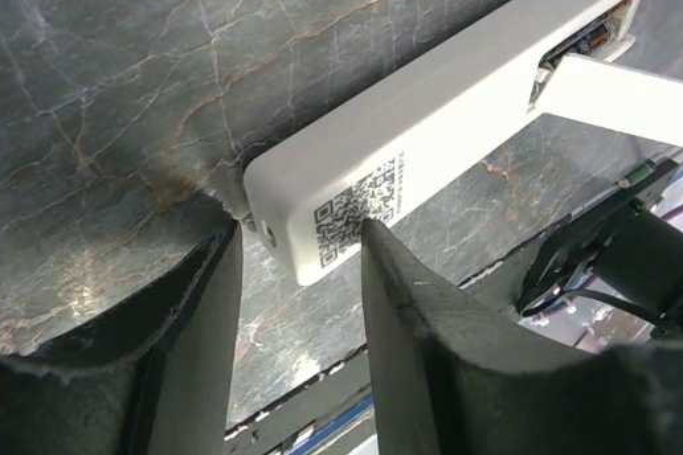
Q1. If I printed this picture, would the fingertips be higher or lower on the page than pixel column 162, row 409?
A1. higher

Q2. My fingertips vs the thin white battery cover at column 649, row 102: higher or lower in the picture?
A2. lower

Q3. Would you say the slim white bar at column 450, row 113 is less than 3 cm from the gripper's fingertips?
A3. nope

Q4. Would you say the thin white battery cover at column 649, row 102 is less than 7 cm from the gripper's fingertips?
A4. nope

